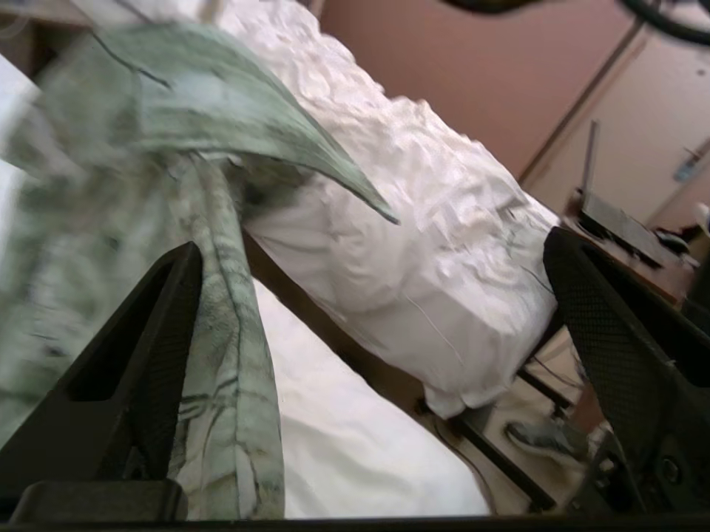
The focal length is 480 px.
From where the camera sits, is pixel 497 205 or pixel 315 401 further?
pixel 497 205

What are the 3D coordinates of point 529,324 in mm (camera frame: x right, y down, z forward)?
(405, 138, 1130)

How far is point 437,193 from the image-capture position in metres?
1.145

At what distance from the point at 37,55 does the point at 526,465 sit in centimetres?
209.3

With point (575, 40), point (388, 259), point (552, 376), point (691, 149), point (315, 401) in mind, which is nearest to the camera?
point (315, 401)

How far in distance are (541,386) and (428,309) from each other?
103.8 centimetres

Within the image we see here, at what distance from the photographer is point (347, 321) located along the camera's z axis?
119.2cm

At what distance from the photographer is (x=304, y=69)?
1.355 meters

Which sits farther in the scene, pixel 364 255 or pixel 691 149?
pixel 691 149

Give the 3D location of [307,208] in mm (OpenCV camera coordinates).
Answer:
(-123, -144, 1199)

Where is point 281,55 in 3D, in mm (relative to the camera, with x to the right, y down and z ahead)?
(-216, -611, 1376)

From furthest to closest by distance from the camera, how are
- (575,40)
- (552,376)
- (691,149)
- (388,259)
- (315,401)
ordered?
1. (691,149)
2. (575,40)
3. (552,376)
4. (388,259)
5. (315,401)

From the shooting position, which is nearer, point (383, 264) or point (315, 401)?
point (315, 401)

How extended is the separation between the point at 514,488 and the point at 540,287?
696 millimetres

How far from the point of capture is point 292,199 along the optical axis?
4.011 feet

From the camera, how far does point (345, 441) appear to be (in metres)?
0.530

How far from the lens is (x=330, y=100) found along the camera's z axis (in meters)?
1.282

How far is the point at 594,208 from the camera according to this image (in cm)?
132.1

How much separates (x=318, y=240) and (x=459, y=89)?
6.849ft

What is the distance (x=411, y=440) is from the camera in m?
0.592

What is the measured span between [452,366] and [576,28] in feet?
7.205

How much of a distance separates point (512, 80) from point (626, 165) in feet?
3.809

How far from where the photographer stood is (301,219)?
3.995 feet
